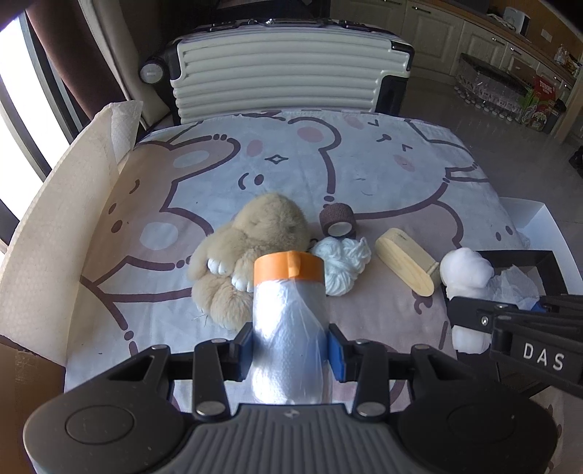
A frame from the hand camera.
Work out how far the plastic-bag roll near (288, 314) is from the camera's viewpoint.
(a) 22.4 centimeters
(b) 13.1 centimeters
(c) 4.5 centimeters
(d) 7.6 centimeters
b
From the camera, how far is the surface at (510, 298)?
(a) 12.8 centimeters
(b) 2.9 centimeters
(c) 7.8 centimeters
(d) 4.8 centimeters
a
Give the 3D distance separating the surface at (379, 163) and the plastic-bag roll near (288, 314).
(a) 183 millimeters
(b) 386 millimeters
b
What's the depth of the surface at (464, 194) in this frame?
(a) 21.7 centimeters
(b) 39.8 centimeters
b
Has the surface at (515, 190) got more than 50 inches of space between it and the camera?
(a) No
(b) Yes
a
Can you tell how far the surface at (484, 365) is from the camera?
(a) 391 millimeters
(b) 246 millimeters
b
